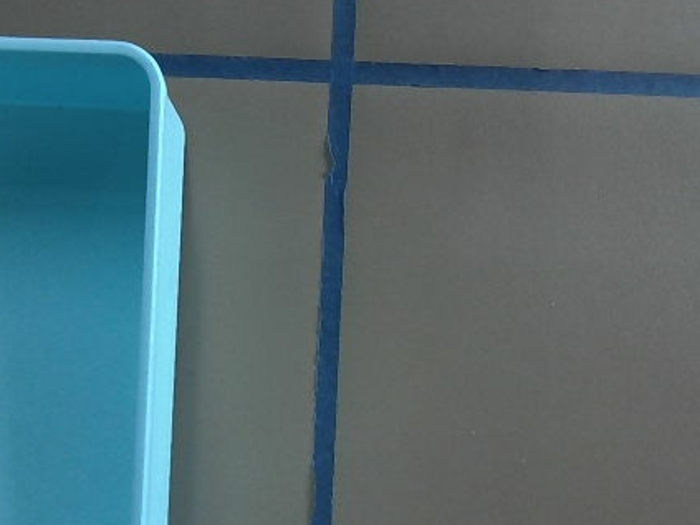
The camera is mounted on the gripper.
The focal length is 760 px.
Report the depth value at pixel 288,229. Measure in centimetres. about 35 cm
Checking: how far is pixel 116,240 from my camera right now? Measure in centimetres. about 34 cm
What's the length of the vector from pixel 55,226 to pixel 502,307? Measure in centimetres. about 21 cm
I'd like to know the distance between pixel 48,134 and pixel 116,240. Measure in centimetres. about 6 cm
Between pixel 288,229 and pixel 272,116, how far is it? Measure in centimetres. about 5 cm
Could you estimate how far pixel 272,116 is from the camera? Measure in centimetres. about 34 cm
